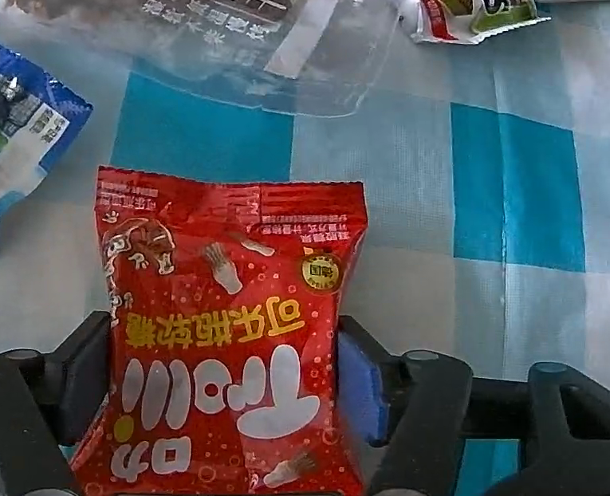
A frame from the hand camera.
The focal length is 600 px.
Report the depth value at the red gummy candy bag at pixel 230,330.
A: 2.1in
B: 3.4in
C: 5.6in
C
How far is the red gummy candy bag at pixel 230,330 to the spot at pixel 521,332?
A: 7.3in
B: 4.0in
B
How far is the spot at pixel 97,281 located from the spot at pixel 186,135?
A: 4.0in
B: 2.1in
B
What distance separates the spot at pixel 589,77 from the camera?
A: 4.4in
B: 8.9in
B
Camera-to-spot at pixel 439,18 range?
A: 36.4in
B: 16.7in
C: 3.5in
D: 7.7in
D
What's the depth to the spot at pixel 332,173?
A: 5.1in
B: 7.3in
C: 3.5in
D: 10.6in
B
